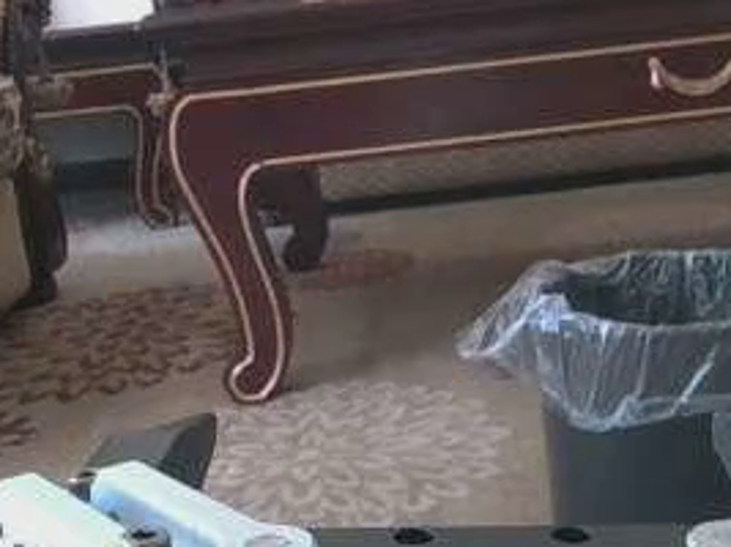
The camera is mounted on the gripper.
(1) What depth would a depth sensor at the camera report for the table at pixel (710, 50)?
Options: 8.8 feet | 1.0 feet | 4.3 feet | 2.1 feet
Solution: 4.3 feet
(2) What's the distance to the trash bin at pixel (661, 348) from the camera position?
Options: 1.1 feet | 0.5 feet | 0.2 feet | 2.3 feet
Solution: 2.3 feet
(3) Camera distance of the surface at (266, 6)?
Options: 4.2 feet | 14.3 feet | 7.8 feet | 2.3 feet
Solution: 4.2 feet
(4) Can you tell if the surface at (606, 206) is closer to the camera than the surface at (496, 36)?
Options: No | Yes
Solution: No
(5) the depth at the surface at (381, 425)?
Options: 4.3 feet | 6.7 feet
Solution: 4.3 feet
(6) I'd like the distance from the camera to the surface at (584, 203).
Options: 7.8 feet | 13.4 feet | 4.5 feet
Solution: 7.8 feet
(7) Need depth of the surface at (88, 381) from the camera.
Options: 2.4 feet | 5.2 feet
Solution: 5.2 feet
(8) So is the surface at (143, 373) further from the camera than 2 feet, would you say?
Options: Yes | No
Solution: Yes
